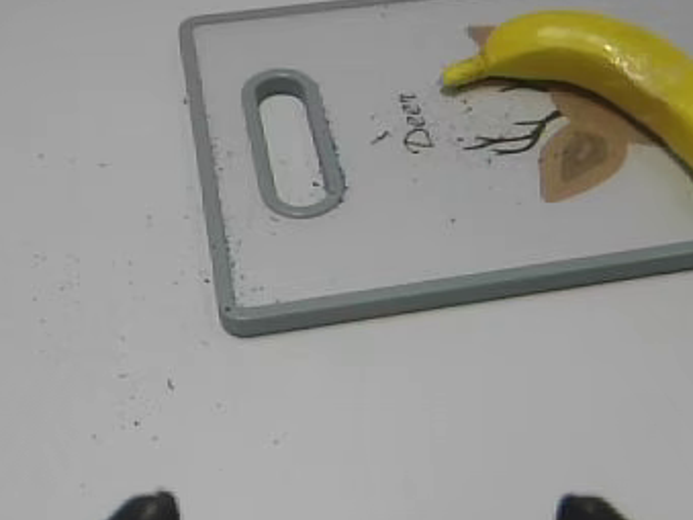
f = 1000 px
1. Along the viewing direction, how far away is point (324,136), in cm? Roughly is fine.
50cm
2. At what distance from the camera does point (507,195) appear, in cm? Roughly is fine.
47cm
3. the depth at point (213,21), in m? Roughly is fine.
0.57m
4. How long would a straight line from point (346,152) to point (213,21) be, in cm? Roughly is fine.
13cm
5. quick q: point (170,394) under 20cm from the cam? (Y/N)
N
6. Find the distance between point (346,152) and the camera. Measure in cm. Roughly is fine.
49cm
